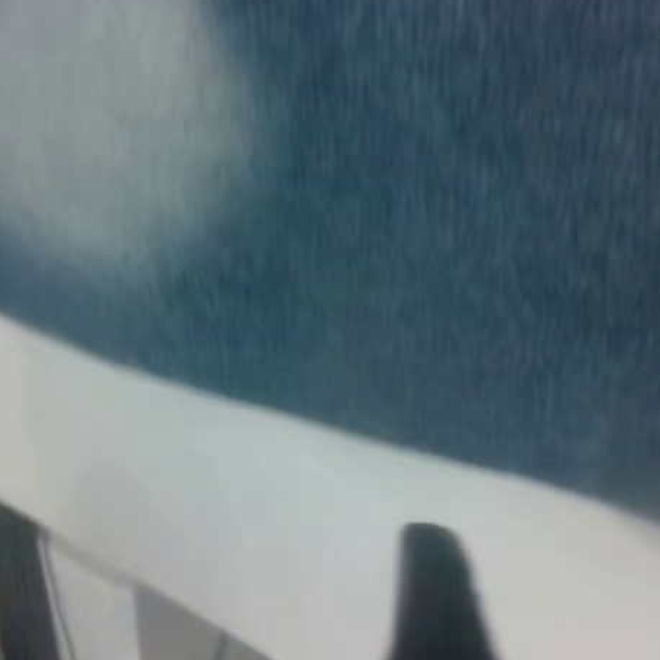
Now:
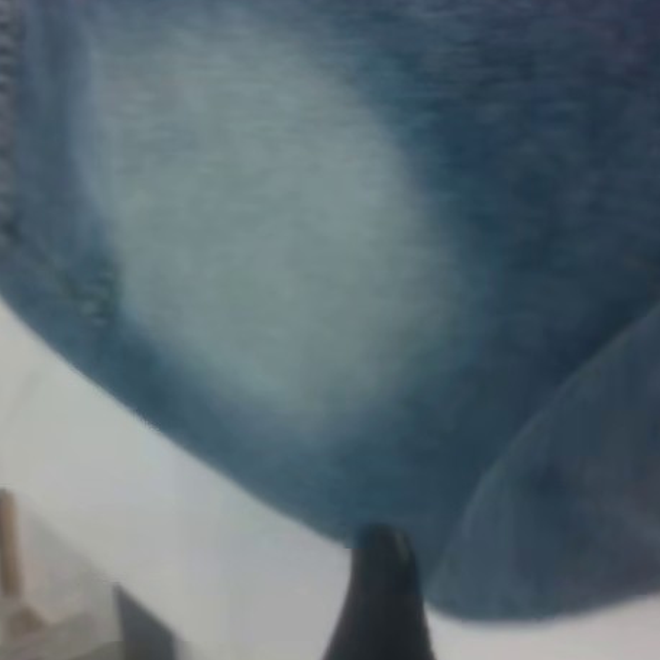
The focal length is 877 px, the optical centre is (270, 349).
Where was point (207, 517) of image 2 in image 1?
[48, 394]
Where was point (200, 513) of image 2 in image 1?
[41, 392]
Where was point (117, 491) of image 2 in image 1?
out of view
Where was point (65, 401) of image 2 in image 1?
out of view
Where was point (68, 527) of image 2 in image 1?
out of view
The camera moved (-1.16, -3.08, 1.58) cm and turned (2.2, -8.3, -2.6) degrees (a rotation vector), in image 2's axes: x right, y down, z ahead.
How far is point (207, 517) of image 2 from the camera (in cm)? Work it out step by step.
Match in image 1: (48, 394)
Lens distortion: small
Corrected for the turn = (48, 394) rotated by (-2.2, 8.3, 2.6) degrees = (176, 419)
Shift in y = 419 − 517 = -98 px
Pixels from centre = 419 − 349 = 70 px
Depth = (focal length × move down − pixels from centre × move ahead) / shift = (877 × (-3.08) − 70 × 1.58) / (-98) = (-2701.16 − 110.6) / (-98) = -2811.76 / (-98) = 28.7 cm
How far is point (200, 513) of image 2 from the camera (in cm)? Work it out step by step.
Match in image 1: (41, 392)
Lens distortion: small
Corrected for the turn = (41, 392) rotated by (-2.2, 8.3, 2.6) degrees = (170, 417)
Shift in y = 417 − 513 = -96 px
Pixels from centre = 417 − 349 = 68 px
Depth = (focal length × move down − pixels from centre × move ahead) / shift = (877 × (-3.08) − 68 × 1.58) / (-96) = (-2701.16 − 107.44) / (-96) = -2808.6 / (-96) = 29.3 cm
